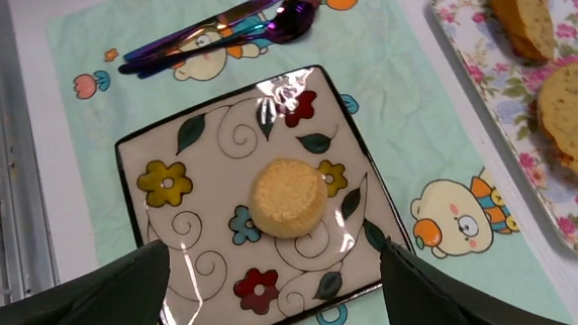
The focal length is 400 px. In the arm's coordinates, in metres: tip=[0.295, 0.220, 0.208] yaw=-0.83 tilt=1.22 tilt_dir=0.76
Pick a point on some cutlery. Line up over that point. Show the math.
Cutlery: pixel (293, 20)
Spot straight below the gripper: (295, 299)
Gap right in the picture ≈ -0.001 m
Gap up in the picture ≈ 0.268 m
Picture right, in the arm's axes = (cos(yaw), sin(yaw)) = (cos(-0.83), sin(-0.83)) = (0.675, -0.738)
Picture up, in the arm's axes = (-sin(yaw), cos(yaw)) = (0.738, 0.675)
Move = gap right × picture right + gap up × picture up = -0.001 × (0.675, -0.738) + 0.268 × (0.738, 0.675) = (0.197, 0.182) m
Goal = tip + move = (0.295, 0.220) + (0.197, 0.182) = (0.492, 0.402) m
Length of the move = √(0.197² + 0.182²) = 0.268 m
Lined up already (within 0.02 m)? 0.268 ≥ 0.02, so no
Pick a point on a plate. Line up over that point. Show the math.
Plate: pixel (134, 155)
Spot straight below the gripper: (295, 299)
Gap right in the picture ≈ -0.148 m
Gap up in the picture ≈ 0.129 m
Picture right, in the arm's axes = (cos(yaw), sin(yaw)) = (cos(-0.83), sin(-0.83)) = (0.675, -0.738)
Picture up, in the arm's axes = (-sin(yaw), cos(yaw)) = (0.738, 0.675)
Move = gap right × picture right + gap up × picture up = -0.148 × (0.675, -0.738) + 0.129 × (0.738, 0.675) = (-0.005, 0.196) m
Goal = tip + move = (0.295, 0.220) + (-0.005, 0.196) = (0.290, 0.416) m
Length of the move = √((-0.005)² + 0.196²) = 0.196 m
Lined up already (within 0.02 m)? 0.196 ≥ 0.02, so no
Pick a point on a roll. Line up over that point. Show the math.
Roll: pixel (288, 197)
Spot straight below the gripper: (295, 299)
Gap right in the picture ≈ -0.004 m
Gap up in the picture ≈ 0.074 m
Picture right, in the arm's axes = (cos(yaw), sin(yaw)) = (cos(-0.83), sin(-0.83)) = (0.675, -0.738)
Picture up, in the arm's axes = (-sin(yaw), cos(yaw)) = (0.738, 0.675)
Move = gap right × picture right + gap up × picture up = -0.004 × (0.675, -0.738) + 0.074 × (0.738, 0.675) = (0.052, 0.053) m
Goal = tip + move = (0.295, 0.220) + (0.052, 0.053) = (0.347, 0.273) m
Length of the move = √(0.052² + 0.053²) = 0.074 m
Lined up already (within 0.02 m)? 0.074 ≥ 0.02, so no
